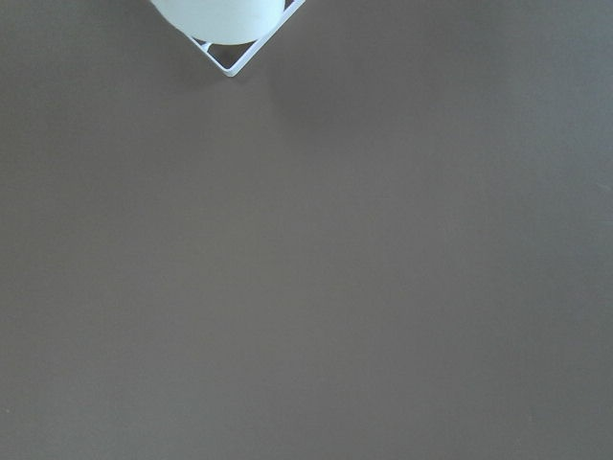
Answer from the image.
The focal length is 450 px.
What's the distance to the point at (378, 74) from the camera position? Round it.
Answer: Roughly 0.35 m.
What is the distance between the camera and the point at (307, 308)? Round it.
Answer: Maybe 0.35 m.
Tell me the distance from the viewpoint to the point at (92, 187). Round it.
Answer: Its depth is about 0.34 m.
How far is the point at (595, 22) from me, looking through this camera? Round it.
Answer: The camera is 0.35 m from the point at (595, 22).
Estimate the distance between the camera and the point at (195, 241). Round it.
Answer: About 0.35 m from the camera.
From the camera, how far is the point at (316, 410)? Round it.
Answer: Approximately 0.35 m.
